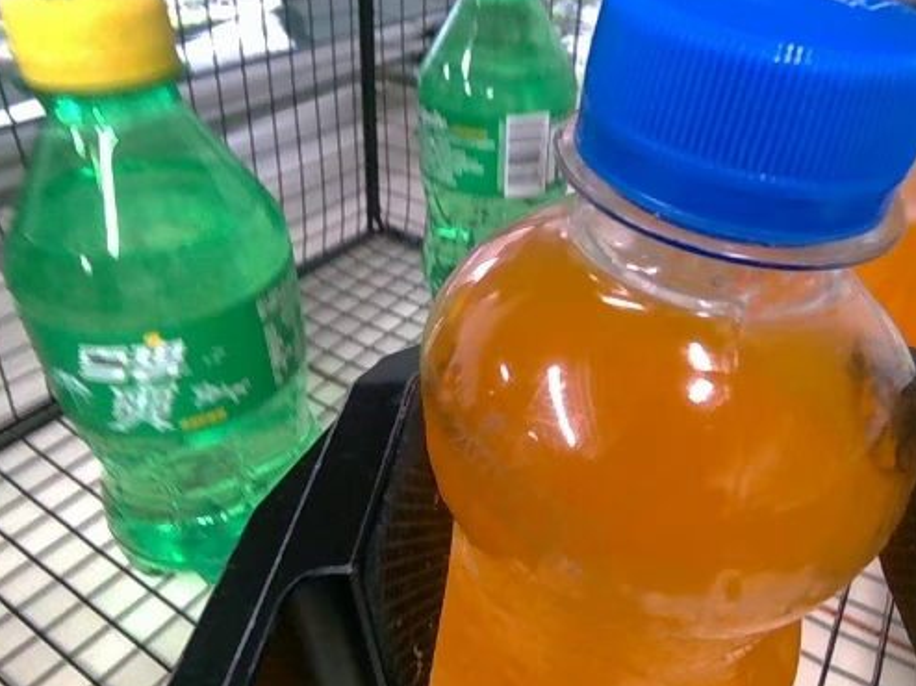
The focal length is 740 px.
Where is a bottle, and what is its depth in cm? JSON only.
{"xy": [152, 280], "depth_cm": 15.6}
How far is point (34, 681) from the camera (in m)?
0.192
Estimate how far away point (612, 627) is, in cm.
7.6
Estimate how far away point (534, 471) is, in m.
0.069
